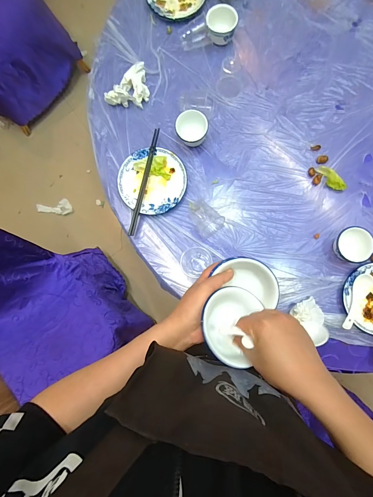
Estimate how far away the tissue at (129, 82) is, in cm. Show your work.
Endpoints: (140, 61), (140, 108)
Real span ≈ 11.2 cm
Span in pixels = 108 − 61 = 47 px
Focal length ≈ 270 px
Distance = focal length × real span / span in pixels = 270 × 11.2 / 47 = 64.3 cm
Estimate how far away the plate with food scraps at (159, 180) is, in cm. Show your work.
Endpoints: (117, 181), (187, 181)
Real span ≈ 16.4 cm
Span in pixels = 187 − 117 = 70 px
Distance = focal length × real span / span in pixels = 270 × 16.4 / 70 = 63.3 cm
